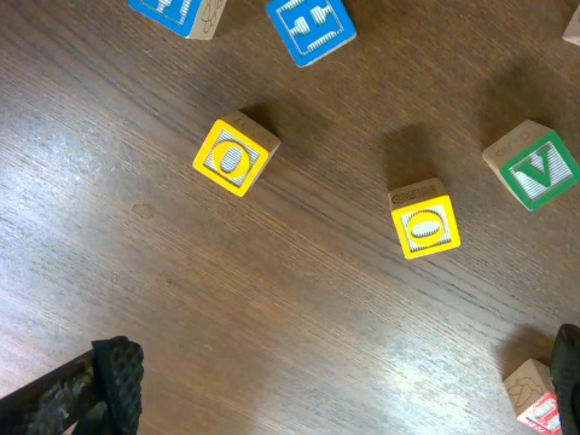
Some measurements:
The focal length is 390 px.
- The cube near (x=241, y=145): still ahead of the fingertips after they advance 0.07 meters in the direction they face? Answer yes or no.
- Yes
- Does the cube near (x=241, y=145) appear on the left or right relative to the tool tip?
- Left
